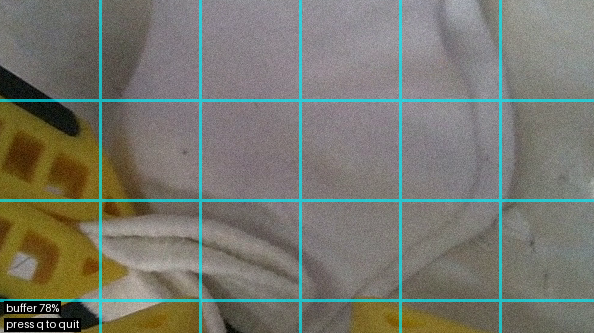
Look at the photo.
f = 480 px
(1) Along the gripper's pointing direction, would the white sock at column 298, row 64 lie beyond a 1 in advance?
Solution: Yes
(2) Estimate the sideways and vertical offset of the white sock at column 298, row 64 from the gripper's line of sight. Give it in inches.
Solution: 0.2 right, then 1.4 up
